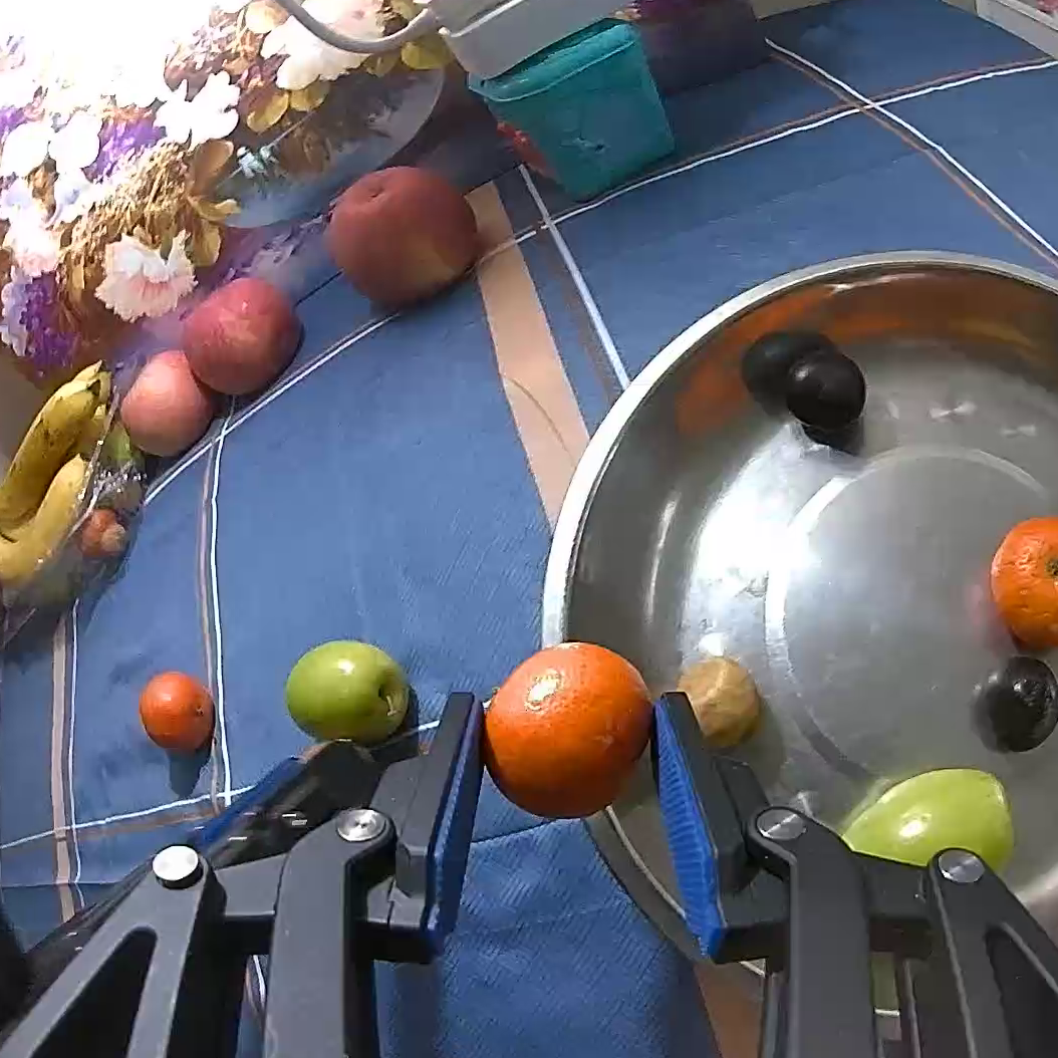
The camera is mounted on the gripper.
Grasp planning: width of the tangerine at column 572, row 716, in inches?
about 1 in
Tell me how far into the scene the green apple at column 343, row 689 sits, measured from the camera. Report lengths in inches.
about 8 in
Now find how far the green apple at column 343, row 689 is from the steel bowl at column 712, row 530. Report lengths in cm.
about 13 cm
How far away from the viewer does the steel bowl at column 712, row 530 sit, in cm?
about 20 cm
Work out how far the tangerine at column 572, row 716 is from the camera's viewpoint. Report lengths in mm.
about 109 mm
